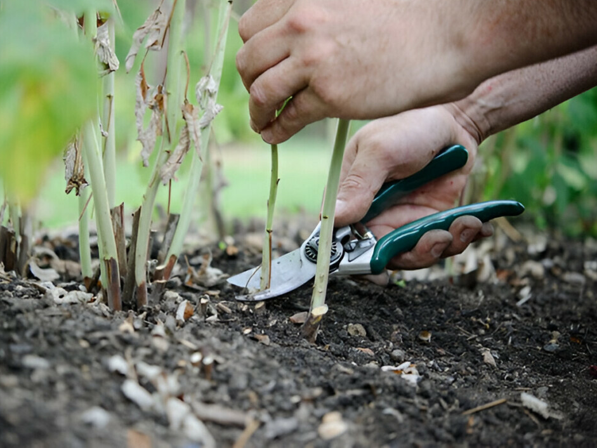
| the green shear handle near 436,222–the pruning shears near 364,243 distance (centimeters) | 5.3 |
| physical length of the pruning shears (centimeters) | 20.4 |
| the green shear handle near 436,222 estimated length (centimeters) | 10.9 |
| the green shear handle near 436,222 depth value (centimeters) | 53.6 |
